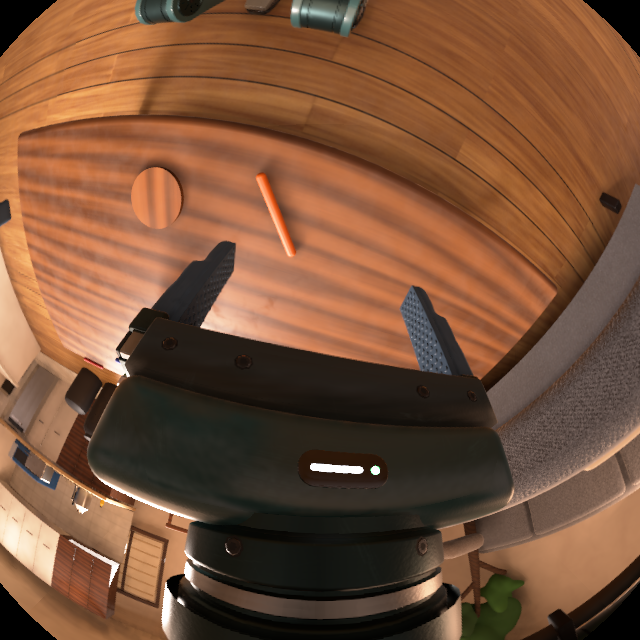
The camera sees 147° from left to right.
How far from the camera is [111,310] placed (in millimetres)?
437

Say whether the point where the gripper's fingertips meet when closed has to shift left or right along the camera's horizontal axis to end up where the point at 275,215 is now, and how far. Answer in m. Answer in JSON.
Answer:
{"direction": "left", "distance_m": 0.062}

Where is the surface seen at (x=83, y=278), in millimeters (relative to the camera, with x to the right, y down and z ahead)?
(-537, -94, 380)

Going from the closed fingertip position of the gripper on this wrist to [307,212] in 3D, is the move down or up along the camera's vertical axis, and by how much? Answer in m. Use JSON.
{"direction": "up", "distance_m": 0.120}

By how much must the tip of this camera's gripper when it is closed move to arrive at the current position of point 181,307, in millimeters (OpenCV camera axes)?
(-56, 22, -65)

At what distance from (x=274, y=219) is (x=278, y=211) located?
0.49 inches

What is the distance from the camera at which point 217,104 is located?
52.3cm

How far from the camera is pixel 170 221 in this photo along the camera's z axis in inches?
12.31

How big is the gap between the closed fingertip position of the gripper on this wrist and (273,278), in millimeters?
251

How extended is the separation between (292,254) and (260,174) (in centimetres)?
12.2

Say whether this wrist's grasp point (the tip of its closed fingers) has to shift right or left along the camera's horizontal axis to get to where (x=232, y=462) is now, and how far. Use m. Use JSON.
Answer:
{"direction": "left", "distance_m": 0.019}

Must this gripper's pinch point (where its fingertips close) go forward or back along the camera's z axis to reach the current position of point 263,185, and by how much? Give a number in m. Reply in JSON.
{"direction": "forward", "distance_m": 0.132}

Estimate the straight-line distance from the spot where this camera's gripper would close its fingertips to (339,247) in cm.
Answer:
21.7

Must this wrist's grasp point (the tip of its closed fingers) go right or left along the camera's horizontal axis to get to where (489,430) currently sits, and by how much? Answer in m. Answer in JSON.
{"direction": "right", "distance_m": 0.050}

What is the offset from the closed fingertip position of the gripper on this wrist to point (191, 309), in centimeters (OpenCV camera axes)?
(-5.3, 2.3, -6.1)

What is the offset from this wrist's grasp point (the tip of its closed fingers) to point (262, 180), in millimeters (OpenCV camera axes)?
(-76, -151, 128)

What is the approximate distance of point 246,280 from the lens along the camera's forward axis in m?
0.390

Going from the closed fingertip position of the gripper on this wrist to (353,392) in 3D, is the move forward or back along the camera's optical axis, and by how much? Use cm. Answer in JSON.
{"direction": "back", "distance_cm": 9.0}

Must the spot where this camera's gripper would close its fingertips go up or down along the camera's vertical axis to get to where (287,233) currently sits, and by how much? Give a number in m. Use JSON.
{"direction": "up", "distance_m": 0.092}
